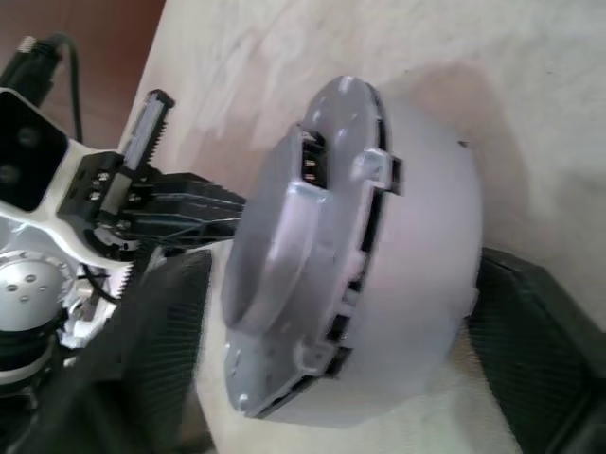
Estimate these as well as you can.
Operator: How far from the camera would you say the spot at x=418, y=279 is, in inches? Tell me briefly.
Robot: The estimated depth of the spot at x=418, y=279 from the camera is 2.9 in.
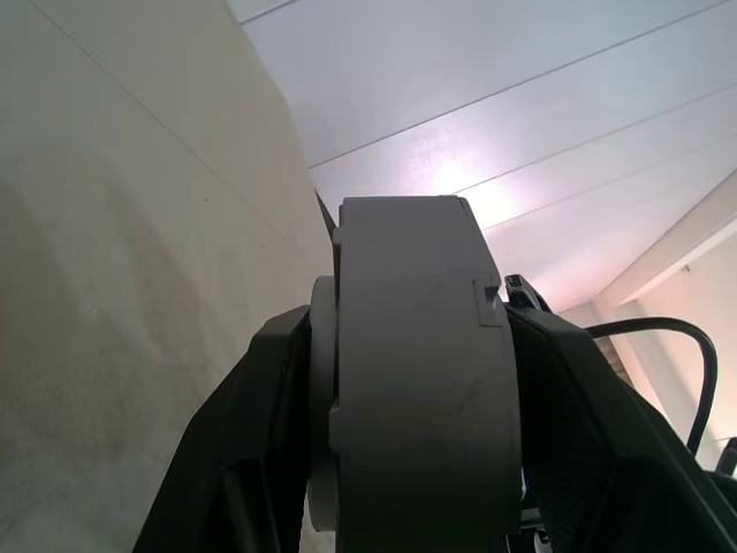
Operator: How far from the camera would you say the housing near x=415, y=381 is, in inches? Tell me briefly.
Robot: The estimated depth of the housing near x=415, y=381 from the camera is 2.9 in.
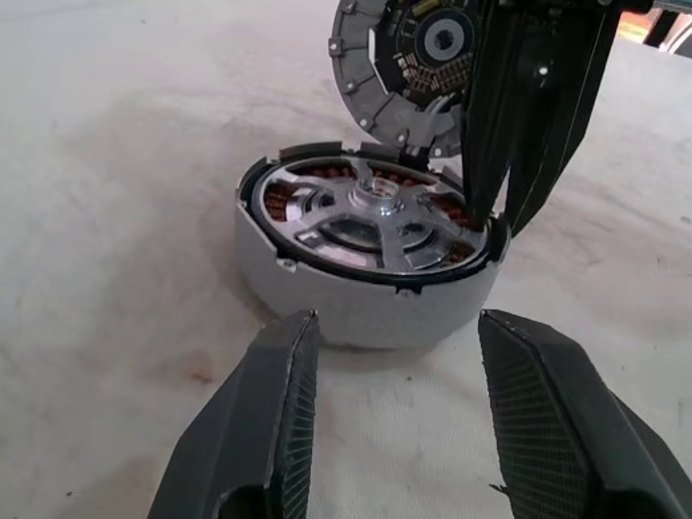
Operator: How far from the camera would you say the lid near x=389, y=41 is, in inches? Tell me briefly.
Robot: The estimated depth of the lid near x=389, y=41 from the camera is 7.2 in.
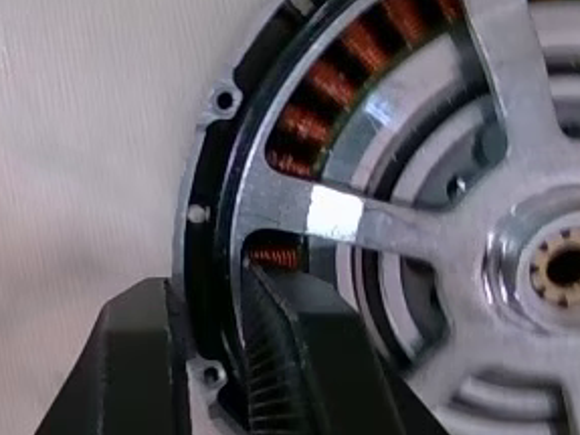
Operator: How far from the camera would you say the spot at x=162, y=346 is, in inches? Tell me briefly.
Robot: The estimated depth of the spot at x=162, y=346 from the camera is 3.1 in.
